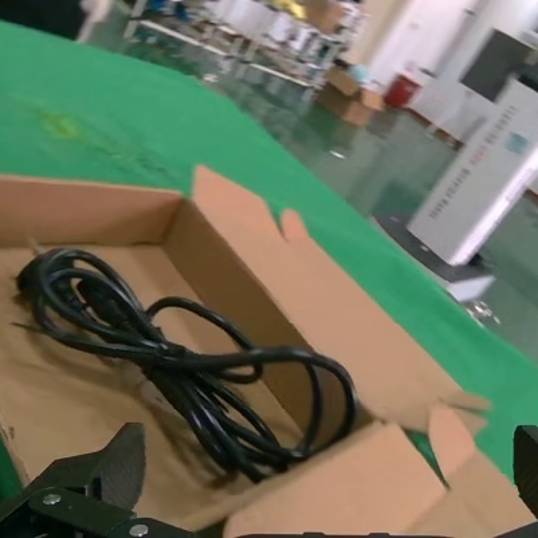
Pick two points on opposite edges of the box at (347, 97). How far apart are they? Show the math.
Real size ≈ 59.4 cm
Opposite edges: (327, 83), (373, 114)
Size in pixels = √((373 − 327)² + (114 − 83)²) = 55 px
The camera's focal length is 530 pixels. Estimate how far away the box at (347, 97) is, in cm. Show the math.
Distance from the camera = focal length × real size / size in pixels = 530 × 59.4 / 55 = 572.4 cm
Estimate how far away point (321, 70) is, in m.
5.508
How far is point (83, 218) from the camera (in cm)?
38.7
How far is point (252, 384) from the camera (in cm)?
37.5
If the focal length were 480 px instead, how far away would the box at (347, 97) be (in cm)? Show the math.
Distance from the camera = focal length × real size / size in pixels = 480 × 59.4 / 55 = 518.4 cm
